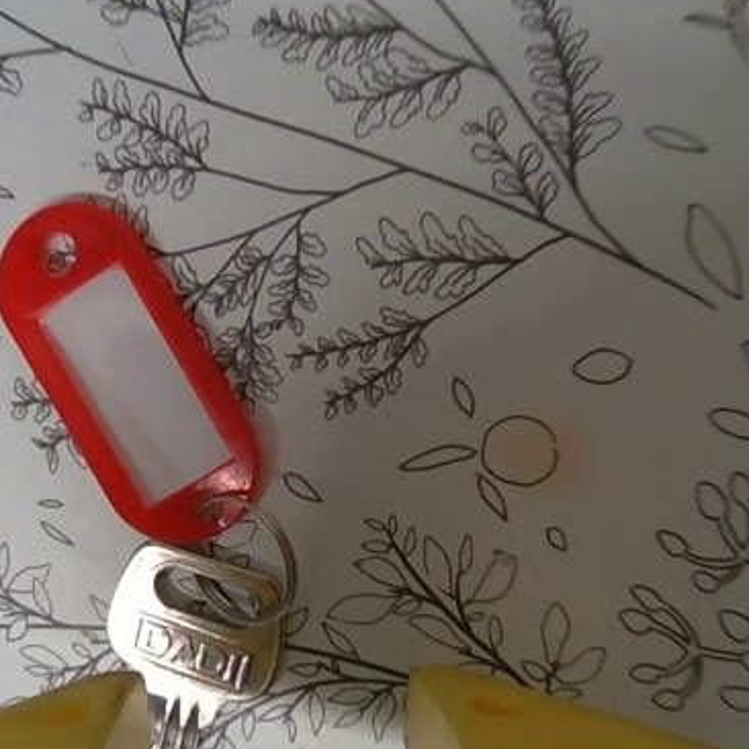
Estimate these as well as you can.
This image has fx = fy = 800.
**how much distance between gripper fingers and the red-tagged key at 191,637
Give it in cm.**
About 2 centimetres.

